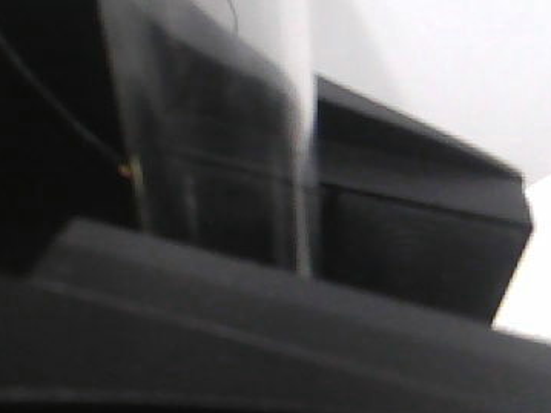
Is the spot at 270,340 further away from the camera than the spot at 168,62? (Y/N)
N
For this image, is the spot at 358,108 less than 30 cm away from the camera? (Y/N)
Y
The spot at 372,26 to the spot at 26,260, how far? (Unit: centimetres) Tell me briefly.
76.5 cm
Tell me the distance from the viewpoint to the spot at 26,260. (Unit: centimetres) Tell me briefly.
Around 14.7 cm.
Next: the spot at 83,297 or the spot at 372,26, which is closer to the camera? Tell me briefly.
The spot at 83,297 is in front.
